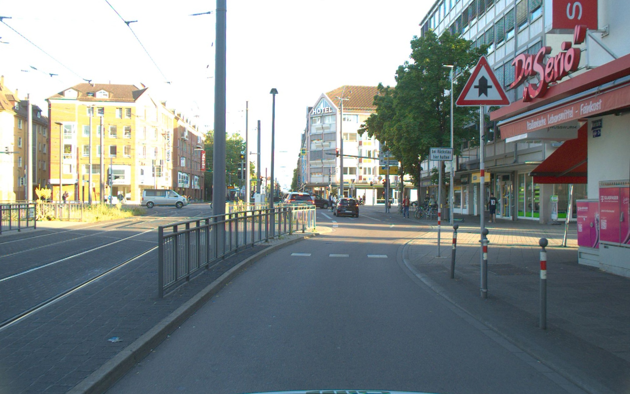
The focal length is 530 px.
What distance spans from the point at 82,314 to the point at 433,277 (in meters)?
6.22

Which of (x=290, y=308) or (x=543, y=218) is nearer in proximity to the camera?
(x=290, y=308)

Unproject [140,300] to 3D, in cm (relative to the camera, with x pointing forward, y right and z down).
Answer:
(733, -248, 141)

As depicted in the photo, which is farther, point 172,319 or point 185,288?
point 185,288

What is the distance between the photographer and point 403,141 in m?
32.1

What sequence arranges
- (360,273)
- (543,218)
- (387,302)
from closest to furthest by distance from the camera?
1. (387,302)
2. (360,273)
3. (543,218)

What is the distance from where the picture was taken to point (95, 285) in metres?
8.49

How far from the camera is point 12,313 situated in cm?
650

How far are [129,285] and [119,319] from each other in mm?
2549

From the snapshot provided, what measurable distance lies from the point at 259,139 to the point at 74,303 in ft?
101

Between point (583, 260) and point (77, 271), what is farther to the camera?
point (583, 260)

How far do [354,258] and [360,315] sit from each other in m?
6.30

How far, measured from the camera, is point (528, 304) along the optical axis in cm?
753

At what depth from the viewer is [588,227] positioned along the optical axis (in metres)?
11.6

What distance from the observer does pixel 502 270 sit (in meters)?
10.9

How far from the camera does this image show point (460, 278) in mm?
10020

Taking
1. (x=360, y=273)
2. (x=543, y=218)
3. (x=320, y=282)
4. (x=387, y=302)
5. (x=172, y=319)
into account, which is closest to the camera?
(x=172, y=319)

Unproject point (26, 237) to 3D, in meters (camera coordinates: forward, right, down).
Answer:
(17.71, -9.82, 1.40)

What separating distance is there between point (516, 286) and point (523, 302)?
1.49 metres

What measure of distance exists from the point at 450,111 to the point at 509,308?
27.3 metres

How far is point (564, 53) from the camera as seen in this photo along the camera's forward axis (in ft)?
32.2

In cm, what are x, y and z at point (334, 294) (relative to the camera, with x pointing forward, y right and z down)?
(850, 23, 154)

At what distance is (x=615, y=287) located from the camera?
8.70 metres
